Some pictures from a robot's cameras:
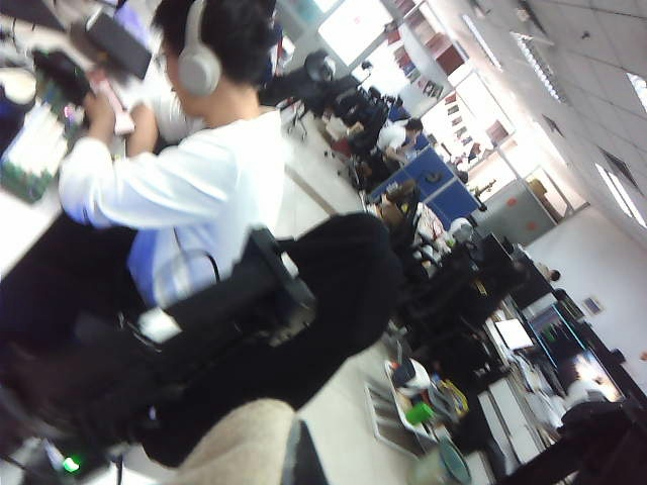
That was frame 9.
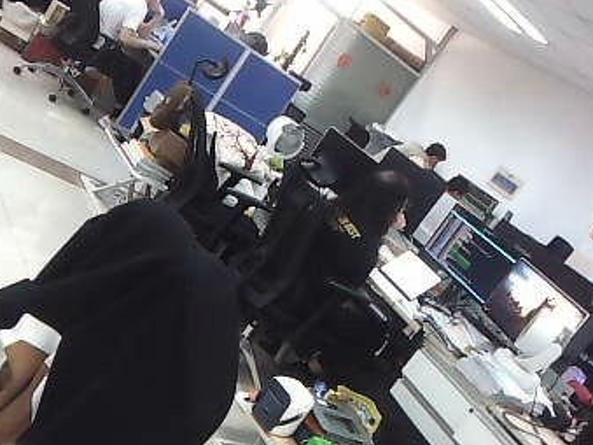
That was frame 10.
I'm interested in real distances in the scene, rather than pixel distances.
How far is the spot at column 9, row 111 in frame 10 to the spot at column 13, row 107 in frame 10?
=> They're about 12cm apart.
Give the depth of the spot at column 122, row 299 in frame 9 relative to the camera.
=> The camera is 108cm from the spot at column 122, row 299 in frame 9.
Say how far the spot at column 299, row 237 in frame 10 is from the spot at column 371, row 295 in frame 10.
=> Around 56cm.
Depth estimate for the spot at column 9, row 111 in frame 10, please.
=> It's roughly 563cm from the lens.
